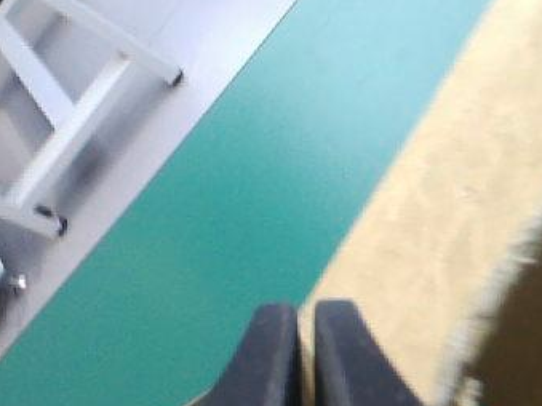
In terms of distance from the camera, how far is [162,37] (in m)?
2.782

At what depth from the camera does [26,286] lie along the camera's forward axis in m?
2.658

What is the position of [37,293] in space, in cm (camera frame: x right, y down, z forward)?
(-74.9, 28.8, 260.2)

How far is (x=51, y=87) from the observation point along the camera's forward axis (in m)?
3.126

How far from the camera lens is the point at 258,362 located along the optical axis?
0.098 meters

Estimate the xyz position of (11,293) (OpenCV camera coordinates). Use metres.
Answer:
(-0.861, 0.298, 2.702)

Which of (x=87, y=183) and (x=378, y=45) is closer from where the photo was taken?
(x=378, y=45)

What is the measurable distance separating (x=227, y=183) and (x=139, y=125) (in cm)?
204.6

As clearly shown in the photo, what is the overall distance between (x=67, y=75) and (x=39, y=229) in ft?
2.606

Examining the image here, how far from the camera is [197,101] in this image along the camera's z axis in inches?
96.72

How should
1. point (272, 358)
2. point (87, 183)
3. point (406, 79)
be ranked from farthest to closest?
point (87, 183), point (406, 79), point (272, 358)

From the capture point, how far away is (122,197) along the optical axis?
8.232 feet

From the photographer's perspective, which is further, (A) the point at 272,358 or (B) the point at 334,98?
(B) the point at 334,98

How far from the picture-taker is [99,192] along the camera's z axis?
2.601m

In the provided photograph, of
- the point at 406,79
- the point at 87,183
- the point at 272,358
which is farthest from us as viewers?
the point at 87,183

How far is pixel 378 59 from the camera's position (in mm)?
564

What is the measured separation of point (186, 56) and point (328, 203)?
7.064ft

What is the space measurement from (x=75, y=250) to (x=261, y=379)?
255.3cm

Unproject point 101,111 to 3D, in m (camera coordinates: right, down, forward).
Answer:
(-0.567, -0.309, 2.653)

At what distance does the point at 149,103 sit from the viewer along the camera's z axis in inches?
104.08

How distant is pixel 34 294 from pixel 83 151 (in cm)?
51.6

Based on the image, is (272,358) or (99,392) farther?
(99,392)

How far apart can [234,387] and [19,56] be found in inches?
142.34
